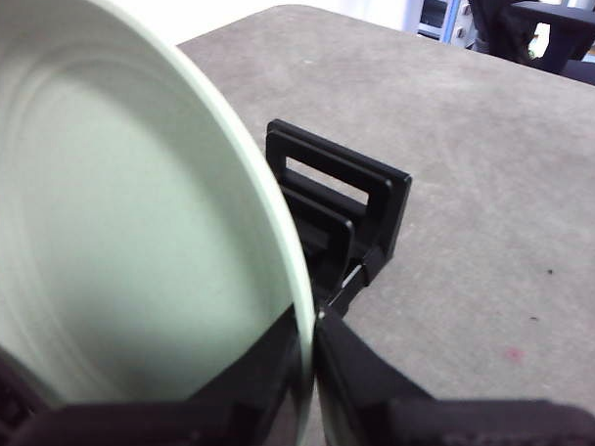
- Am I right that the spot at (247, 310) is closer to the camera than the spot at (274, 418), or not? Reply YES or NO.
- NO
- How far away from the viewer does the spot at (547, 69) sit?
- ~103.5 cm
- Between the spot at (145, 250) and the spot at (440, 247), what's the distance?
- ~26.2 cm
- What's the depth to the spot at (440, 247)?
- ~35.5 cm
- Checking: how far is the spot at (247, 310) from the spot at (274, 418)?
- ~6.3 cm
